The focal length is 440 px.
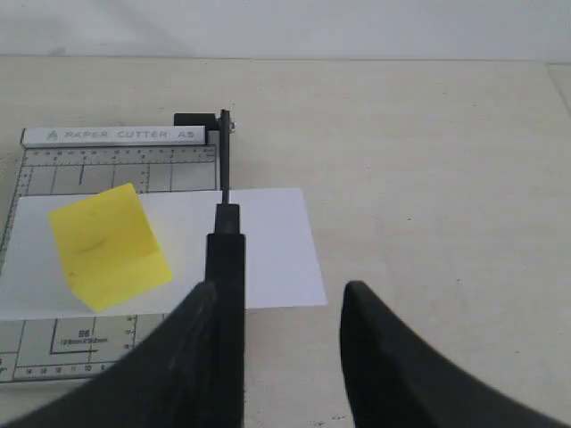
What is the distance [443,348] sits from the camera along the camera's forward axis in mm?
367

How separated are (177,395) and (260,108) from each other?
439mm

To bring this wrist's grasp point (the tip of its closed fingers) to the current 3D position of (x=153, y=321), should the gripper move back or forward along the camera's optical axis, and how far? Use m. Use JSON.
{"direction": "forward", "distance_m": 0.210}

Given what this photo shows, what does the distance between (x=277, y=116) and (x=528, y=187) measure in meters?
0.271

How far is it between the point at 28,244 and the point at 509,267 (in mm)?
416

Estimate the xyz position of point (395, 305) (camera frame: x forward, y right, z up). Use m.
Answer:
(0.384, 0.097, -0.095)

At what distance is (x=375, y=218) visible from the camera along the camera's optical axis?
0.427 meters

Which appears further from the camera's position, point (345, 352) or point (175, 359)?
point (345, 352)

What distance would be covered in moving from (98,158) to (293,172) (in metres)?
0.185

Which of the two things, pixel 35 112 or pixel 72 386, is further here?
pixel 35 112

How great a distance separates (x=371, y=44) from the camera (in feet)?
1.700

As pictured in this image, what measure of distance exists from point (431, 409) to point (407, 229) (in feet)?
1.217

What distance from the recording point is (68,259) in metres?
0.288

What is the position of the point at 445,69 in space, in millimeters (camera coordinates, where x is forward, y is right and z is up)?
(537, 196, 153)

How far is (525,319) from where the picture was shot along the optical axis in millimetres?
382

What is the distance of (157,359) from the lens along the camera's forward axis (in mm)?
78

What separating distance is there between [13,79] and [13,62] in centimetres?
2.8

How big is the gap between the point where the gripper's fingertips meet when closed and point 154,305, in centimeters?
24.3

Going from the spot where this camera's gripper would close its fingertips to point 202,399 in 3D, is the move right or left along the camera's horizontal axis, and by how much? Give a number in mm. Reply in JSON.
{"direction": "left", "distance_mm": 17}

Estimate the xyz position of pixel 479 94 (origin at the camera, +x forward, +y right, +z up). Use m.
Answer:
(0.518, 0.229, 0.118)

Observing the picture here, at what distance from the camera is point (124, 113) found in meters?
0.477

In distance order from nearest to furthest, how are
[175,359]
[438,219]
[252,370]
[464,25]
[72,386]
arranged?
[175,359]
[72,386]
[252,370]
[438,219]
[464,25]

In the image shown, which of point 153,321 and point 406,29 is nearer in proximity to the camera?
point 153,321

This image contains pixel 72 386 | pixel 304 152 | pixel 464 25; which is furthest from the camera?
pixel 464 25

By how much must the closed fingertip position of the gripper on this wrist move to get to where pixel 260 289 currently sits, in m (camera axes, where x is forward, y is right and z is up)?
(0.263, -0.020, -0.050)

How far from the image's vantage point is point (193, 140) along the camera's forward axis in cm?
41.0

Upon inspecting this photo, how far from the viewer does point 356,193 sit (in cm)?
43.9
